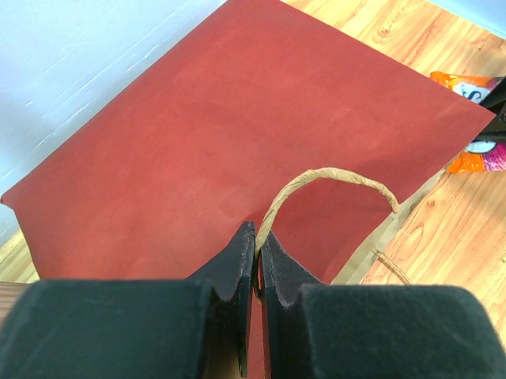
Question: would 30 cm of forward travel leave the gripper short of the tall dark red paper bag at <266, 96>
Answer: no

